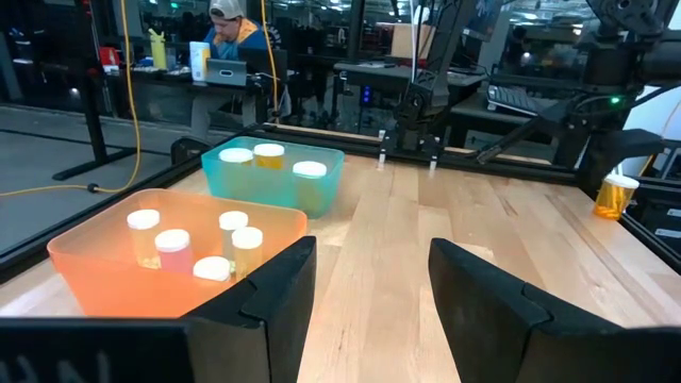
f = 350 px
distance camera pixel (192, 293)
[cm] It's 25.3 cm away.
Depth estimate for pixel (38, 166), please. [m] Somewhere near 2.738 m.
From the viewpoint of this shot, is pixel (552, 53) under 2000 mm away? nope
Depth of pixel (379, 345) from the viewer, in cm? Somewhere near 28.8 cm.
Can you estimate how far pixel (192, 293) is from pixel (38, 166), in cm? roughly 342.5 cm
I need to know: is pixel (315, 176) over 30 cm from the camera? yep
